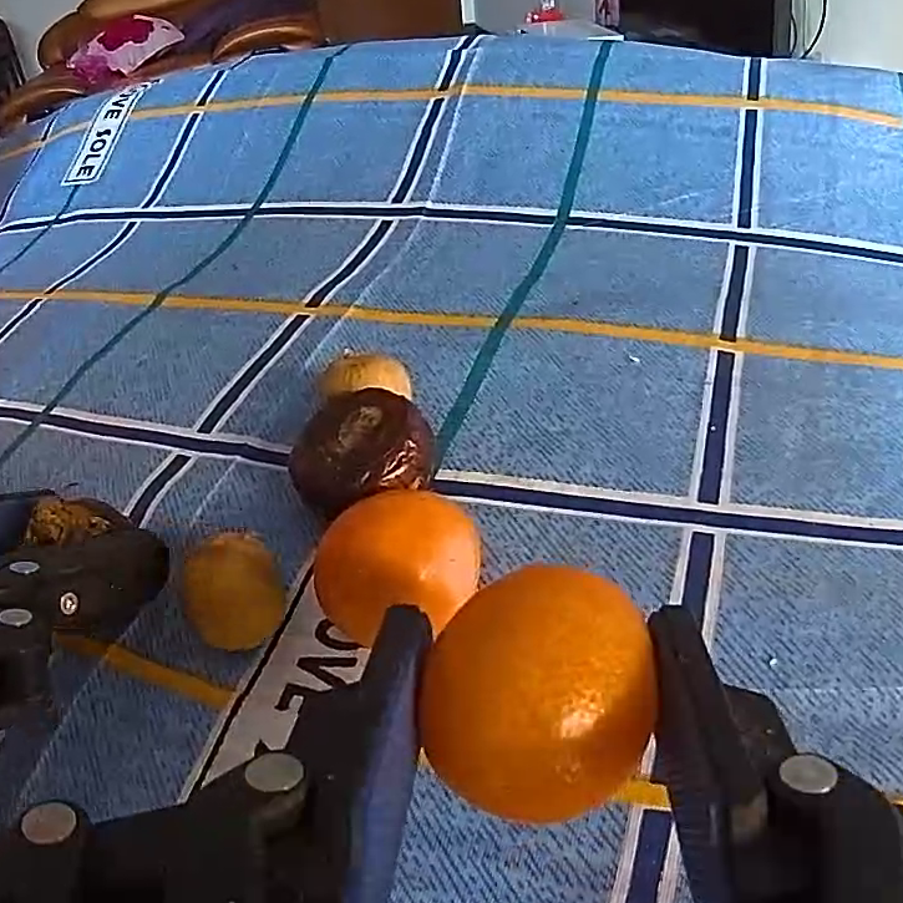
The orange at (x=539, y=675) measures 33 millimeters across.
